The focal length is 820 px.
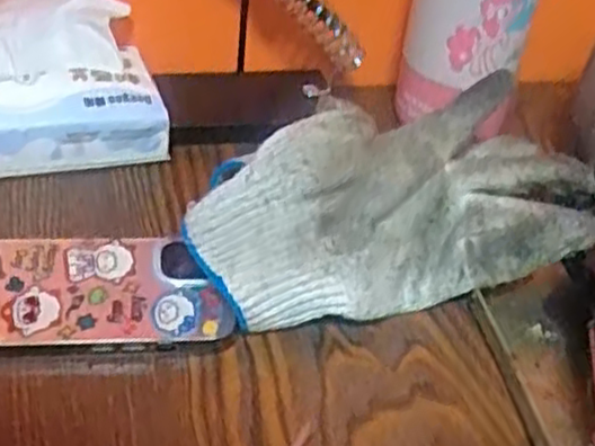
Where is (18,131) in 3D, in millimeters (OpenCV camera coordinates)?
(-145, -48, 425)

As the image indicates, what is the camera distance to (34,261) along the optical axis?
1.238ft

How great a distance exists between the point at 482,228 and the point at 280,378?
0.386 feet

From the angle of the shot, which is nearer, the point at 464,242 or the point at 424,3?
the point at 464,242

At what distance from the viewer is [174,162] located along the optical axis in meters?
0.47

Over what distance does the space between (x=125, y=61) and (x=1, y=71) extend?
68mm

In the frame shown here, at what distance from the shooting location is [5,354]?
0.34m

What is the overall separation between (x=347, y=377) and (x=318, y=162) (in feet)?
0.31

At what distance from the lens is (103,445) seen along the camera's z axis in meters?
0.32

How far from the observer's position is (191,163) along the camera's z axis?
471mm

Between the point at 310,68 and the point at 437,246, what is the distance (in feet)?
0.61

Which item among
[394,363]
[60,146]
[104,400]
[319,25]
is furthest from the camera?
[319,25]

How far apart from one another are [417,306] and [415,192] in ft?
0.18

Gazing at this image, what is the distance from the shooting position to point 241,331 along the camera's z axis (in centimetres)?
36.3

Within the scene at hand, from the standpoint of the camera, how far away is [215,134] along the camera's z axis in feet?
1.58

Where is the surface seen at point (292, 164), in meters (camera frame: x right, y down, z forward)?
(-0.002, -0.025, 0.362)

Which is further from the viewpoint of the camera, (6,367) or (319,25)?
(319,25)

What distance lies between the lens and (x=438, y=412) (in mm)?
347

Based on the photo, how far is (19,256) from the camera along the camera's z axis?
1.250 feet

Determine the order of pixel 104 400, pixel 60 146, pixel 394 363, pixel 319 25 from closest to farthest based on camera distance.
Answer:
pixel 104 400 < pixel 394 363 < pixel 60 146 < pixel 319 25

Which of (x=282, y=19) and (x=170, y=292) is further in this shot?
(x=282, y=19)

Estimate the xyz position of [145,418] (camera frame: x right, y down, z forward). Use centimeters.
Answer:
(-6.1, 7.9, 33.0)

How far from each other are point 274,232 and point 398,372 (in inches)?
3.24
